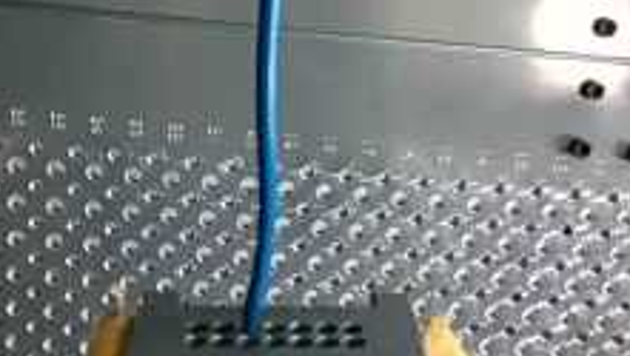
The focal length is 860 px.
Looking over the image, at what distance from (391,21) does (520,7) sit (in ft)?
0.20

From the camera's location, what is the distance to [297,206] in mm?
451

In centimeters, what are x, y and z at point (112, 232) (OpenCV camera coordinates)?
(-10.7, 2.9, 44.8)

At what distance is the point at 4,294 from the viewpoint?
451mm

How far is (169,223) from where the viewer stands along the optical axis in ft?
1.47

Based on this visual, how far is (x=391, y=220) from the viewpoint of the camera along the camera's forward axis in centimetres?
45.5

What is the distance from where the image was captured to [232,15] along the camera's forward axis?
423mm

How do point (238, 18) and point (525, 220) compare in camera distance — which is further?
point (525, 220)

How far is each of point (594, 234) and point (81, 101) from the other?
27.7cm

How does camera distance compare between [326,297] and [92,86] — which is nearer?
[92,86]

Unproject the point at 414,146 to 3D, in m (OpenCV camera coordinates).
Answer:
(0.051, -0.016, 0.446)

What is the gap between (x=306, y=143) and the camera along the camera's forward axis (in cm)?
44.2

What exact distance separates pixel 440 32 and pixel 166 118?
143 mm

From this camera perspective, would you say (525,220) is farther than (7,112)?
Yes

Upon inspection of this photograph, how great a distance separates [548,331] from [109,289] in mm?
242

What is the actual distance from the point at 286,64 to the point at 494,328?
0.18 m

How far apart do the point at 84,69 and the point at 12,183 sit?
7.1 centimetres

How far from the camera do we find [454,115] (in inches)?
17.45

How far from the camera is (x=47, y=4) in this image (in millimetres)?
419

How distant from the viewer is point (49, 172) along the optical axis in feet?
1.43

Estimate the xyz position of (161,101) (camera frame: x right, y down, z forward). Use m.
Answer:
(-0.078, -0.039, 0.431)
